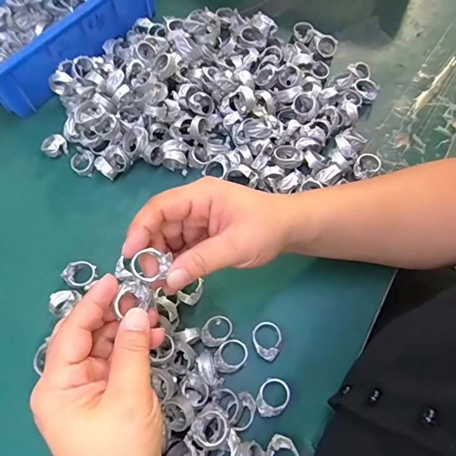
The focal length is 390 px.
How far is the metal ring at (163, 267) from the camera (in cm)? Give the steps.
Edges: (129, 264), (171, 264)
True size ≈ 2.8 cm
Apparent size = 171 − 129 = 42 px
Depth = focal length × true size / apparent size = 390 × 2.8 / 42 = 26.0 cm
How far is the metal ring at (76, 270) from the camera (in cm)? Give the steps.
Edges: (60, 275), (97, 275)
True size ≈ 3.4 cm
Apparent size = 97 − 60 = 37 px
Depth = focal length × true size / apparent size = 390 × 3.4 / 37 = 35.8 cm
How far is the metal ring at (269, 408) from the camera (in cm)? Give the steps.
Edges: (269, 377), (269, 417)
True size ≈ 3.2 cm
Apparent size = 417 − 377 = 40 px
Depth = focal length × true size / apparent size = 390 × 3.2 / 40 = 31.2 cm
